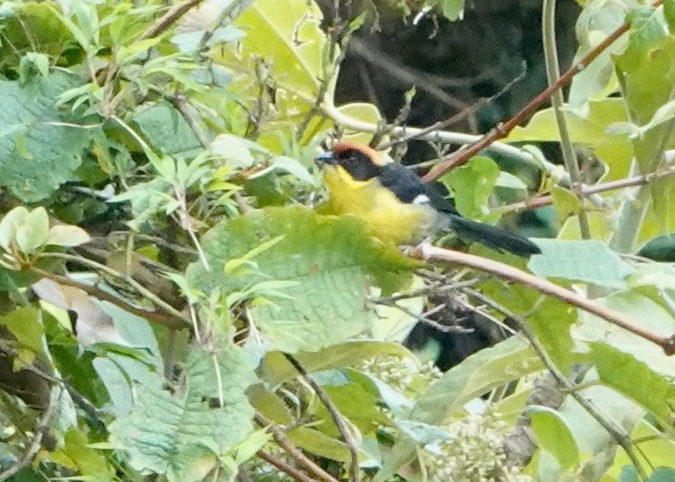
The straight-line distance between the brown branch at pixel (x=542, y=287) and the thin twig at pixel (x=565, y=381) is 12 cm.
